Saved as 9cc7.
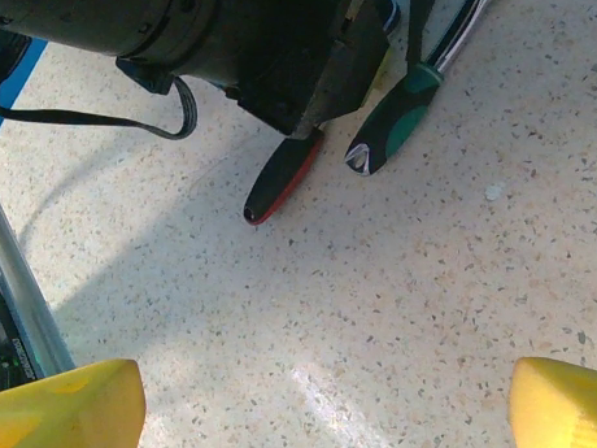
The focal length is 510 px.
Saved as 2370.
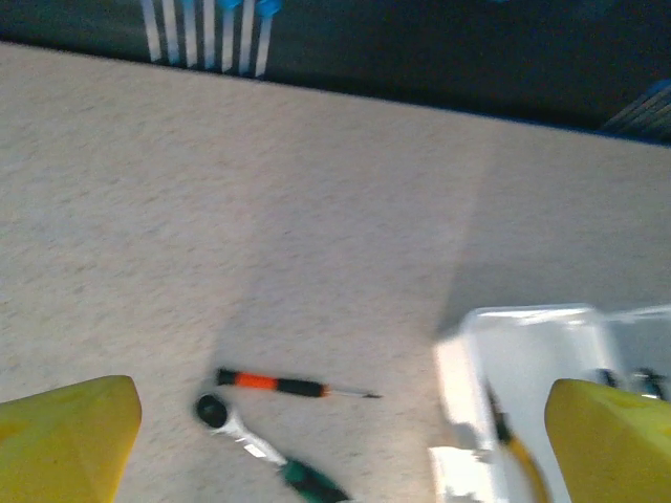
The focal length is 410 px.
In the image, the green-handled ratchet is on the left.
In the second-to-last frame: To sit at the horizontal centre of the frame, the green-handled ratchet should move left.
